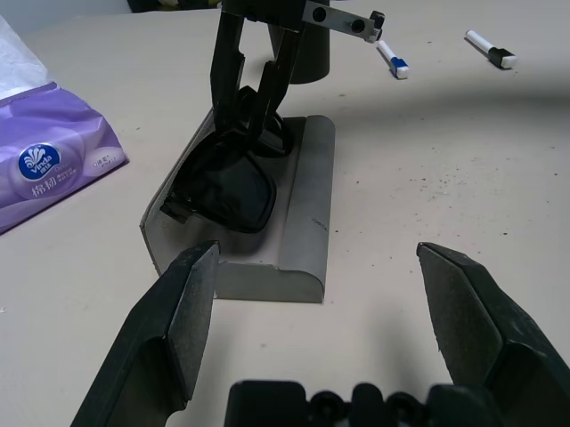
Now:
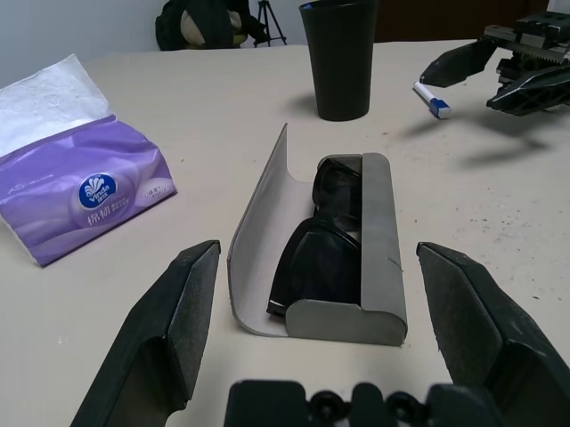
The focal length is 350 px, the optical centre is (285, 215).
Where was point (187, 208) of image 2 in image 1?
[137, 177]
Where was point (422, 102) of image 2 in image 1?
[383, 61]
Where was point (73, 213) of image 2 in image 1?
[15, 185]
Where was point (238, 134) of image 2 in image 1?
[196, 100]
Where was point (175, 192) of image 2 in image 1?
[127, 161]
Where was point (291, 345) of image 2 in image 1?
[220, 305]
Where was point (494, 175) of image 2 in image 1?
[441, 135]
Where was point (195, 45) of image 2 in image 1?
[168, 6]
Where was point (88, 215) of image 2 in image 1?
[32, 187]
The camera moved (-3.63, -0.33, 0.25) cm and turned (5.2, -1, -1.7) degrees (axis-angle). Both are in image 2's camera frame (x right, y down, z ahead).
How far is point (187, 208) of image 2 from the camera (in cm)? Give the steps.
Match in image 1: (137, 177)
Lens distortion: small
With the camera's turn undone = (137, 177) rotated by (-5.2, 1, 1.7) degrees = (146, 205)
Shift in x = 146 − 187 = -41 px
Pixels from centre = 146 − 285 = -139 px
Depth = (focal length × move right − pixels from centre × move ahead) / shift = (350 × (-3.63) − (-139) × 0.25) / (-41) = (-1270.5 − (-34.75)) / (-41) = -1235.75 / (-41) = 30.1 cm
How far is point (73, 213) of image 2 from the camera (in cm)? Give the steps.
Match in image 1: (15, 185)
Lens distortion: small
With the camera's turn undone = (15, 185) rotated by (-5.2, 1, 1.7) degrees = (26, 209)
Shift in x = 26 − 73 = -47 px
Pixels from centre = 26 − 285 = -259 px
Depth = (focal length × move right − pixels from centre × move ahead) / shift = (350 × (-3.63) − (-259) × 0.25) / (-47) = (-1270.5 − (-64.75)) / (-47) = -1205.75 / (-47) = 25.7 cm
